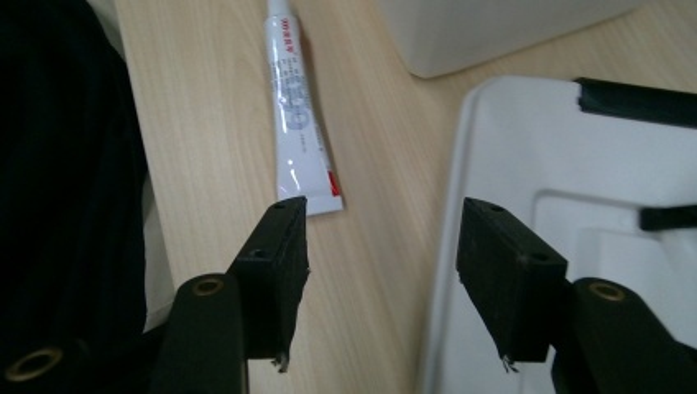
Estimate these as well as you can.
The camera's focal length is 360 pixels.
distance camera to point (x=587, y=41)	21.9 cm
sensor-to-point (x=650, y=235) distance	16.4 cm
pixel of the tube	(x=296, y=115)
